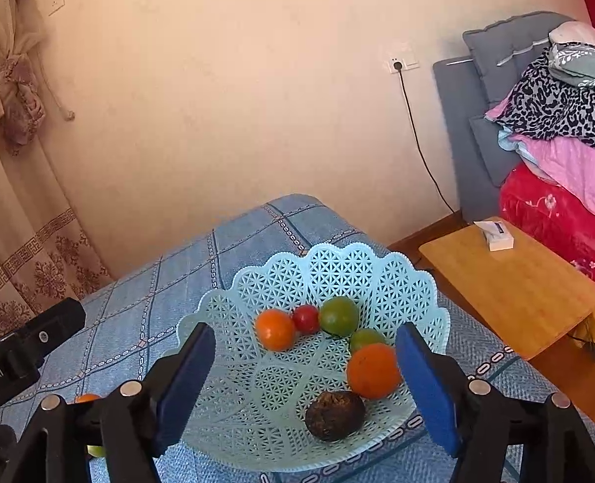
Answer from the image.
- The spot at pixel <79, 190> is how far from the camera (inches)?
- It's about 39.2 inches away.
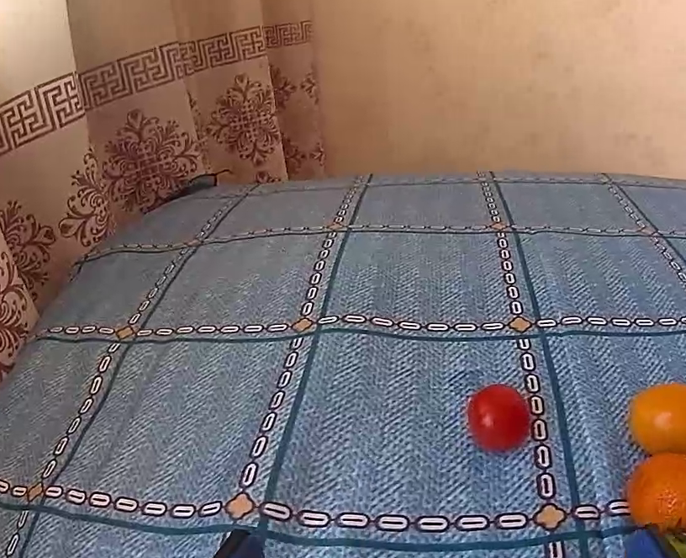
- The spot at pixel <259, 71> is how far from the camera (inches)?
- It's about 29.1 inches away.
